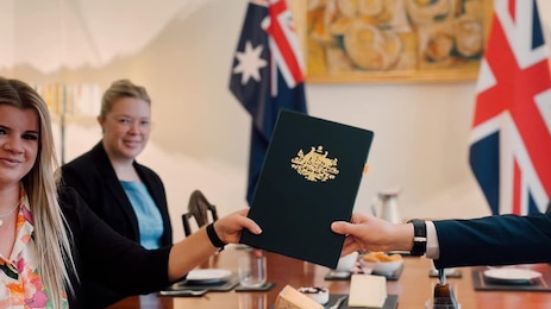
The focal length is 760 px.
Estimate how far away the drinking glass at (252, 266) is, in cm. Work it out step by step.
Edge pixels: (252, 248), (252, 289)
Real size ~ 15.5 cm
Apparent size = 289 - 248 = 41 px
Depth = focal length * real size / apparent size = 760 * 15.5 / 41 = 287.3 cm
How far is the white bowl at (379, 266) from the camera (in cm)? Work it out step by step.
Edge pixels: (361, 265), (403, 265)
Real size ~ 16.9 cm
Apparent size = 403 - 361 = 42 px
Depth = focal length * real size / apparent size = 760 * 16.9 / 42 = 305.8 cm
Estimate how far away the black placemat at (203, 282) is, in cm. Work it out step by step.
Edge pixels: (170, 288), (236, 282)
Real size ~ 24.7 cm
Apparent size = sqrt((236 - 170)**2 + (288 - 282)**2) = 66 px
Depth = focal length * real size / apparent size = 760 * 24.7 / 66 = 284.4 cm
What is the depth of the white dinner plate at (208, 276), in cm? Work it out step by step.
Edge pixels: (186, 275), (231, 275)
Real size ~ 17.1 cm
Apparent size = 231 - 186 = 45 px
Depth = focal length * real size / apparent size = 760 * 17.1 / 45 = 288.8 cm
